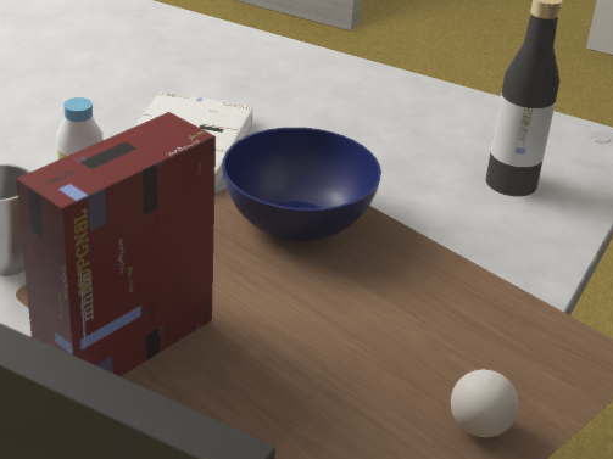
Which is the more distant of the bowl near (300,182) and the ball near (484,403)?
Answer: The bowl is the farther one.
Tell me the distance from the viewpoint to the box near (122,244). (Unit: centimetres)
Answer: 90.9 centimeters.
The point at (4,274) is how far from the camera? (Unit: centimetres)
Answer: It's about 109.4 centimeters away.
How far off is the ball near (484,403) from the box near (122,244)? (Unit: centimetres)
Answer: Approximately 32.8 centimeters.
